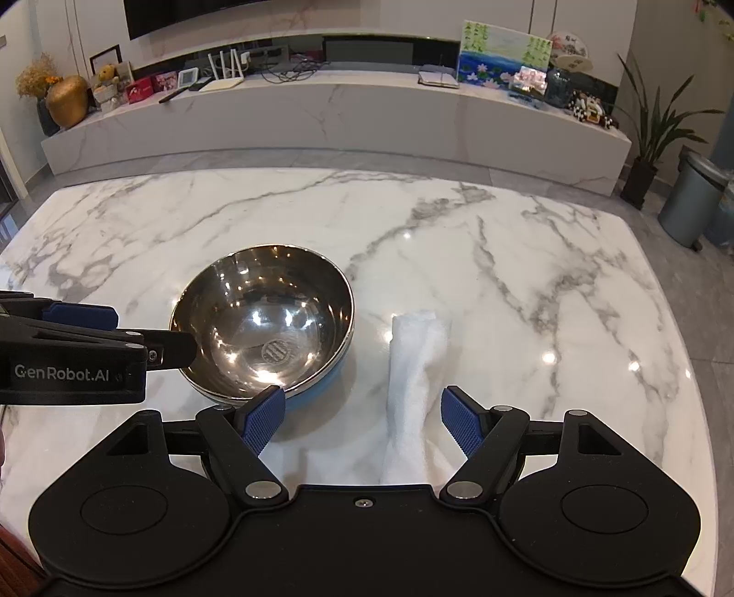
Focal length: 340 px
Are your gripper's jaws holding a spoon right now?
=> No, there is no spoon between my jaws.
Between the white router @ 224,81 and the white marble table @ 459,239, which is at greater depth?
=> the white router
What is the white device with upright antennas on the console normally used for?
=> providing Wi-Fi
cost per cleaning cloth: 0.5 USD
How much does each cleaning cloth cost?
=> Each cleaning cloth costs 0.5 USD.
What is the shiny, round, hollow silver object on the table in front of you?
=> a metal bowl
